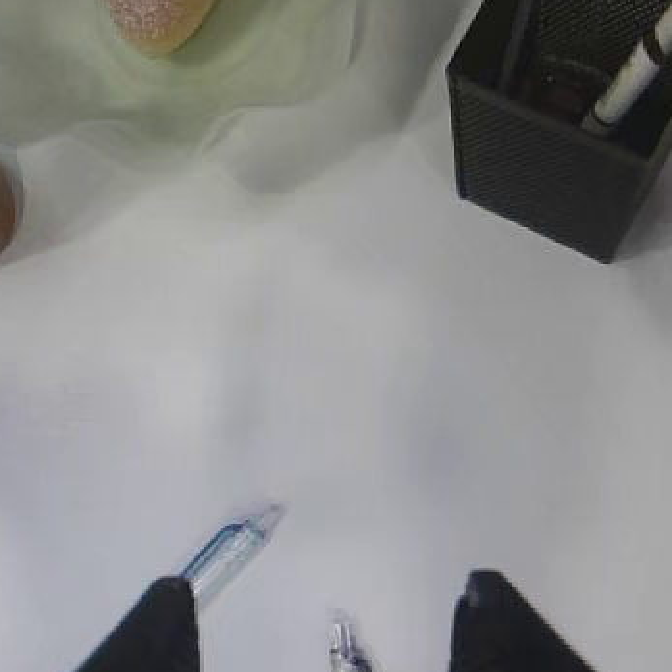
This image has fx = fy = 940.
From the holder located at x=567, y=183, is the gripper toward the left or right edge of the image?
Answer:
Left.
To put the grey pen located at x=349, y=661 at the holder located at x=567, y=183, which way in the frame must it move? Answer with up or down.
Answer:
Up.
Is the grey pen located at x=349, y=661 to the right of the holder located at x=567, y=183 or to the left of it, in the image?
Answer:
Left.
